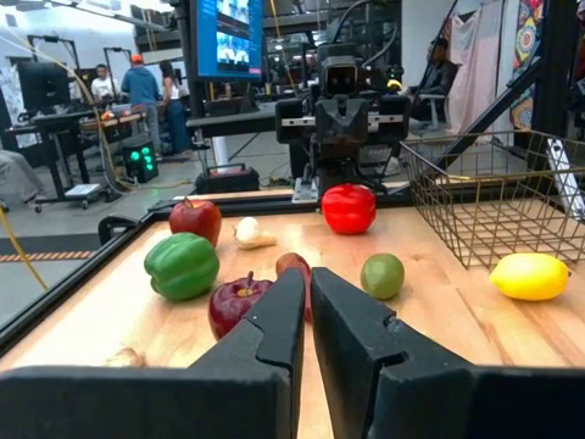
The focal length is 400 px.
[request] If someone at the camera is told to take the leftmost of the two, which do they pick, the yellow lemon or the small green fruit seen at (380, 273)?
[reply] the small green fruit
[request] Trimming a strip off just one side edge, which side, left or right, would you crop to cut out the small green fruit seen at (380, 273) but keep the yellow lemon?
[reply] left
